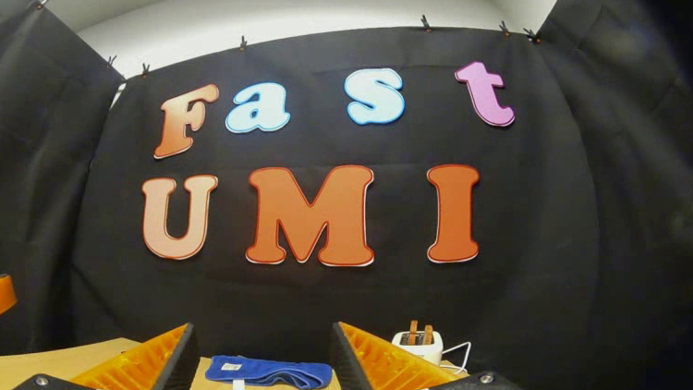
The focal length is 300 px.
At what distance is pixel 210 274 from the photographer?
0.787m

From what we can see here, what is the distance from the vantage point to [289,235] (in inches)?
32.32

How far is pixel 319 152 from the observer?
2.929ft

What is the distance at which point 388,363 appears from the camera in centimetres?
11.4

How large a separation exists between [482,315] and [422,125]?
671 millimetres

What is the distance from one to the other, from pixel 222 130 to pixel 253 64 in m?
0.409

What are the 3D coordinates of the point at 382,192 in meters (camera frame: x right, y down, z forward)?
(0.105, -0.007, 0.833)

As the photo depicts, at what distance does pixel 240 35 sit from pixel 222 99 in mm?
606

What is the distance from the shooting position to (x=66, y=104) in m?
0.779

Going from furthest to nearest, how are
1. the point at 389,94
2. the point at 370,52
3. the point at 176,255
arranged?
the point at 370,52 > the point at 389,94 > the point at 176,255

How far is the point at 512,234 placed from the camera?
766 mm

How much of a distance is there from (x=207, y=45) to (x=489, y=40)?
1.443 metres

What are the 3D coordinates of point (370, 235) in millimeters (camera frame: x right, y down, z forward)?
(68, 124, 805)

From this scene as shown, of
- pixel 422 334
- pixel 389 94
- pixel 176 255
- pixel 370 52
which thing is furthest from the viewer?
pixel 370 52

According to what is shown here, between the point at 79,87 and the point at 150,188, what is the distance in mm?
782

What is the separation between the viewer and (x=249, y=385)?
0.606 metres

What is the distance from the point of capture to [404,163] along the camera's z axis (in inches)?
33.72

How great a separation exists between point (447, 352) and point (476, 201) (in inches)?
19.62

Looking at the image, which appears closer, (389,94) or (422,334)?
(422,334)

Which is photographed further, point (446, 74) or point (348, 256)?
point (446, 74)

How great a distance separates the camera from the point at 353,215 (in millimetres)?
822

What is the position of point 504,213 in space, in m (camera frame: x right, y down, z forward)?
(0.479, 0.057, 0.784)
